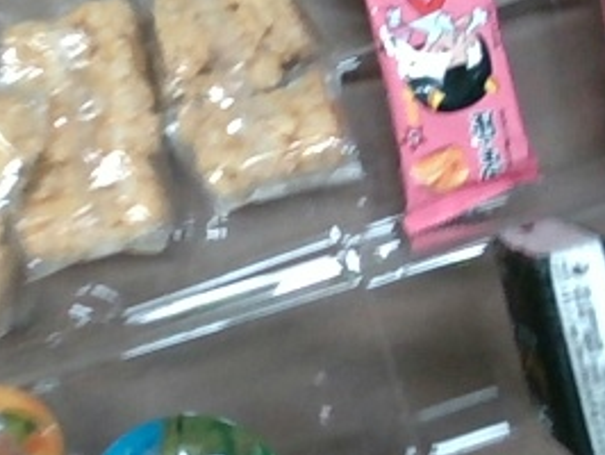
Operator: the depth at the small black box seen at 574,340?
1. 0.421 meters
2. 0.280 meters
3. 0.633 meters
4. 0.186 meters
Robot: 2
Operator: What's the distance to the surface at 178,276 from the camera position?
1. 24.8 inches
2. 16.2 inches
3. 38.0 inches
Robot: 2
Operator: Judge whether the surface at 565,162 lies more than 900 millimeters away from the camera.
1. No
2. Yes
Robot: 1
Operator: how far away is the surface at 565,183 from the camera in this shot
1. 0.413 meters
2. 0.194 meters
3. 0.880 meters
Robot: 1
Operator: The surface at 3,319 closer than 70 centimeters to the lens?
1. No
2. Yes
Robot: 2
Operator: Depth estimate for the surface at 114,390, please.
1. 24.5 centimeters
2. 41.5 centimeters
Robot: 2
